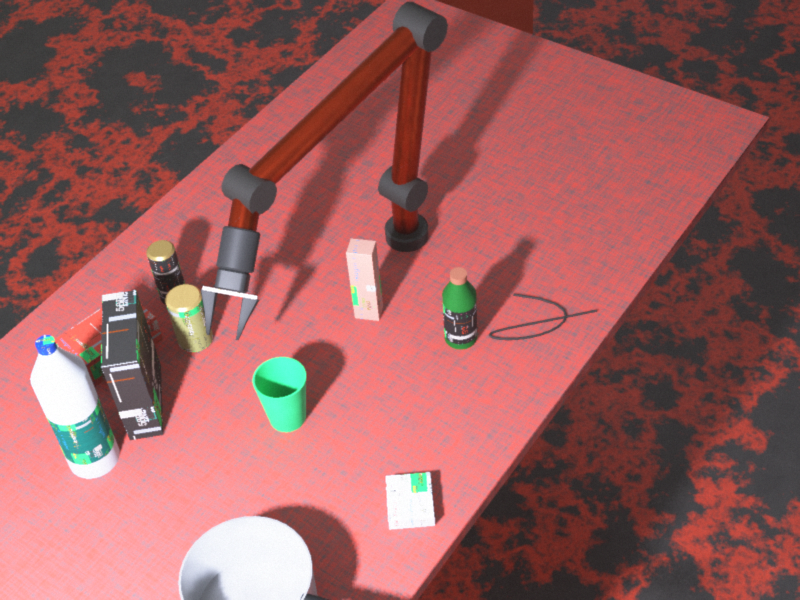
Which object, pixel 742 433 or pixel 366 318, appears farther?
pixel 742 433

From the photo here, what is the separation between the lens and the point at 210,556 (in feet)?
6.325

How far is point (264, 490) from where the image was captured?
2072 mm

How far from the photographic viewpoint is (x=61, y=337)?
7.358ft

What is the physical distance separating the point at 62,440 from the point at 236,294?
0.377 meters

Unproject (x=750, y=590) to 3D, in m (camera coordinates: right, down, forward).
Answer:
(0.801, 0.664, 2.818)

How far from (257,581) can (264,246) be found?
0.749 metres

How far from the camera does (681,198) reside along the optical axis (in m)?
2.475

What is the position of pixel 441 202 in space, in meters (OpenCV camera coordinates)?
(0.084, -0.198, 2.511)

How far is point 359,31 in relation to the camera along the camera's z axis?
9.569 ft

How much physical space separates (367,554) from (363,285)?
0.508m

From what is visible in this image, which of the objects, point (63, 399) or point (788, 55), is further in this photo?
point (788, 55)

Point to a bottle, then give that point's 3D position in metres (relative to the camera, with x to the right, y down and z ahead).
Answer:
[459, 311], at (0.105, 0.020, 2.171)

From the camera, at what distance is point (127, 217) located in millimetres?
3776

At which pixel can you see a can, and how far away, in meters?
[164, 267], 2.282 meters

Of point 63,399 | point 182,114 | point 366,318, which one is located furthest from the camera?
point 182,114

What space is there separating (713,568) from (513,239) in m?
0.996

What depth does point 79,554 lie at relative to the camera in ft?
6.601

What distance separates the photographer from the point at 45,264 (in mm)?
3663
